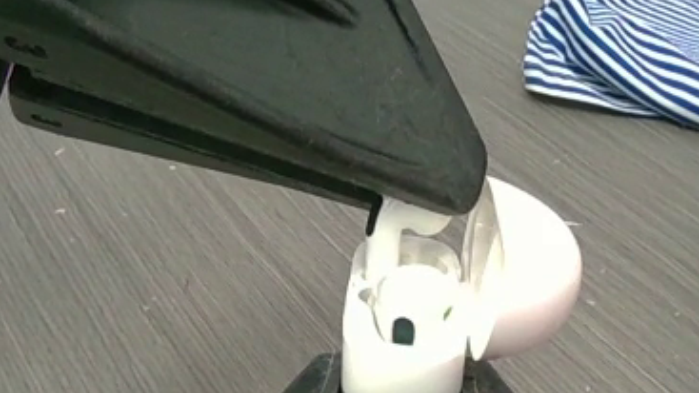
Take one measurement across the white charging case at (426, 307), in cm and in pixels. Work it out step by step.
True size ≈ 4.6 cm
Edges: (343, 391), (536, 198)
Size in pixels = √((536 − 343)² + (391 − 198)²) = 273 px
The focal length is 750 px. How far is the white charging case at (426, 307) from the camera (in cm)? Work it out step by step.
Depth = focal length × true size / size in pixels = 750 × 4.6 / 273 = 12.6 cm
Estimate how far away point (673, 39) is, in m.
0.53
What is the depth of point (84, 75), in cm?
10.2
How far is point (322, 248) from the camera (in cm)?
38.6
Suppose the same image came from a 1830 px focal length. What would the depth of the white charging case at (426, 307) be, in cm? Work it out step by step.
Depth = focal length × true size / size in pixels = 1830 × 4.6 / 273 = 30.8 cm
